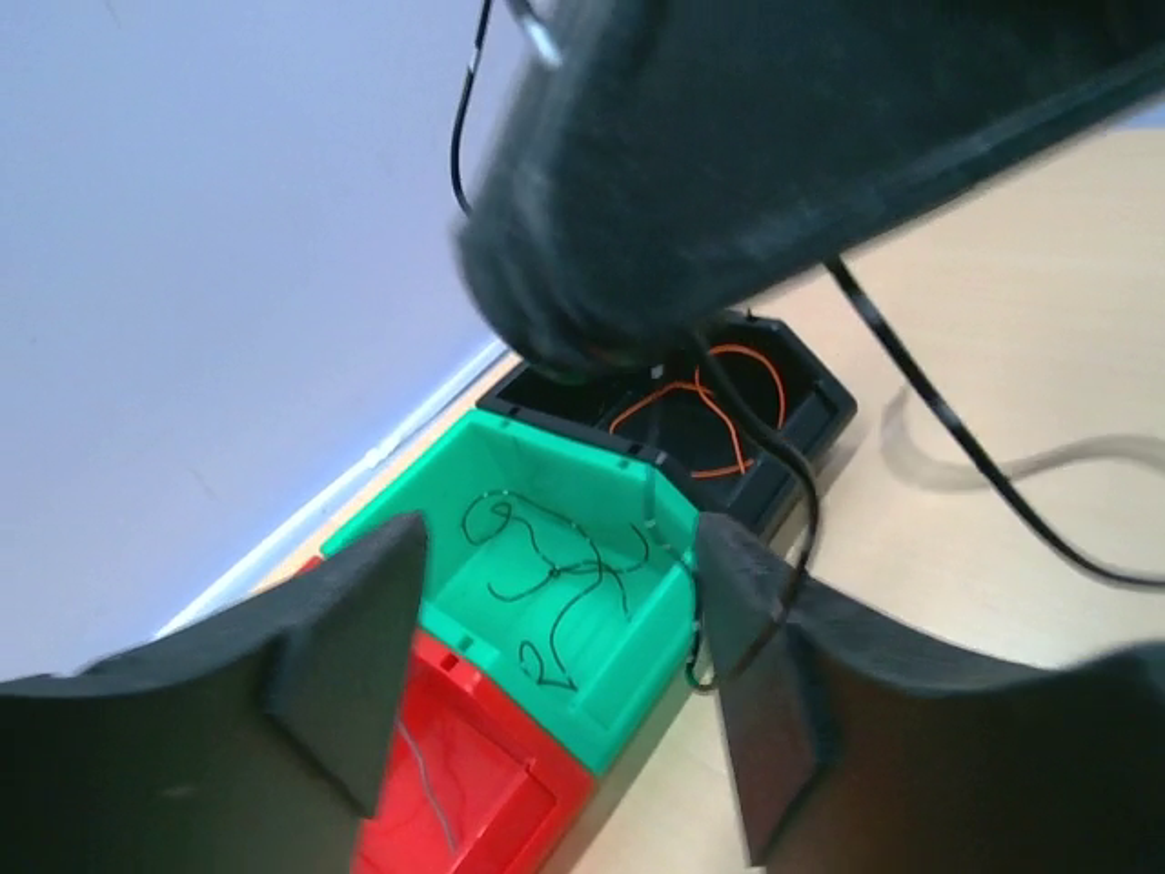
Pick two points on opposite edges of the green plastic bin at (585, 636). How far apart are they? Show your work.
Real size ≈ 11.9 cm
Edge pixels: (465, 656), (625, 460)
Size in the image = √((625 − 465)² + (656 − 460)²) = 253 px
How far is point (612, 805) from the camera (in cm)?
30.7
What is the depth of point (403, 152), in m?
0.548
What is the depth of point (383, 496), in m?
0.391
